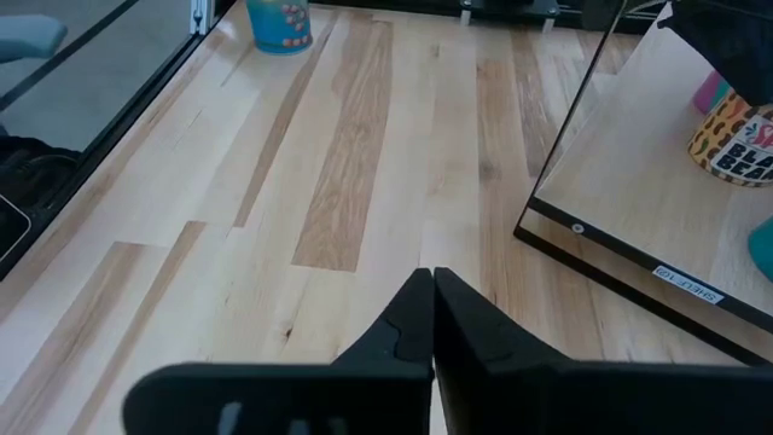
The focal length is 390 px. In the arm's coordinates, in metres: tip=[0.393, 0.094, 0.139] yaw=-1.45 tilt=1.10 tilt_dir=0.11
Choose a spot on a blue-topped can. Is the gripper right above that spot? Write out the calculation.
Blue-topped can: at (280, 22)
Going straight down, the gripper lands at: (405, 432)
Error right in the picture ≈ -0.133 m
Error up in the picture ≈ 0.396 m
Picture right, in the arm's axes = (cos(yaw), sin(yaw)) = (cos(-1.45), sin(-1.45)) = (0.121, -0.993)
Picture up, in the arm's axes = (-sin(yaw), cos(yaw)) = (0.993, 0.121)
Move = error right × picture right + error up × picture up = -0.133 × (0.121, -0.993) + 0.396 × (0.993, 0.121) = (0.377, 0.180) m
Goal = tip + move = (0.393, 0.094) + (0.377, 0.180) = (0.770, 0.274) m
Distance to move = √(0.377² + 0.180²) = 0.418 m
Lined up (within 0.02 m)? 0.418 ≥ 0.02, so no
